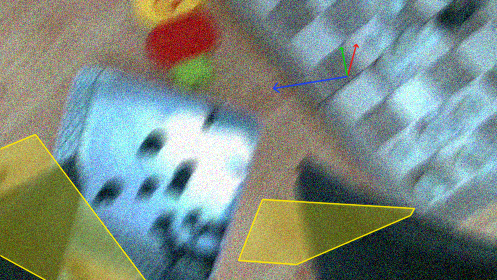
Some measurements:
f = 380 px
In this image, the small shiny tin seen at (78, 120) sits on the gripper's left.
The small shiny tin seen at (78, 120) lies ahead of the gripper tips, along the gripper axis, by 15 cm.
